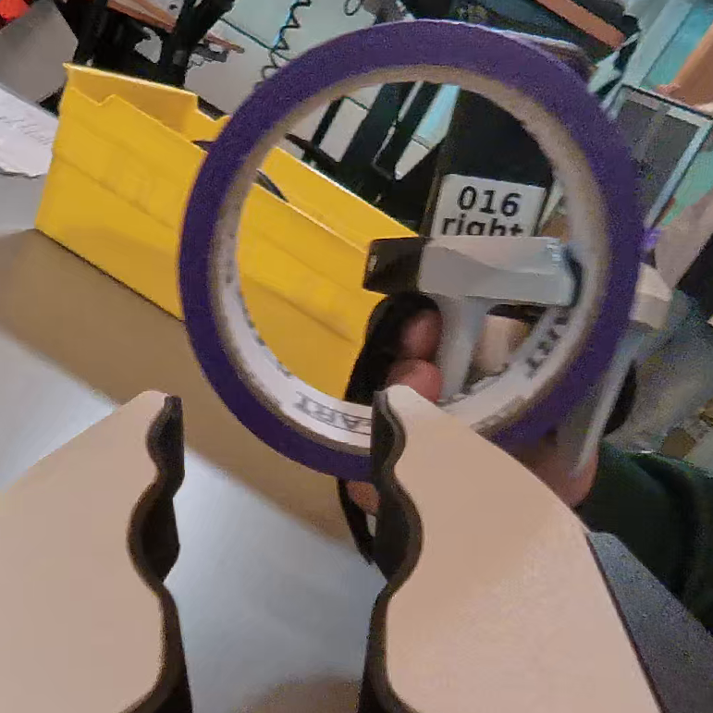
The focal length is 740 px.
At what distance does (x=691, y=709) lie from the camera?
0.230 ft

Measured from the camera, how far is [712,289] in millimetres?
2178

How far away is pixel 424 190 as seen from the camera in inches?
83.91

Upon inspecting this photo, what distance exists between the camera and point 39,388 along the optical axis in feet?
1.070
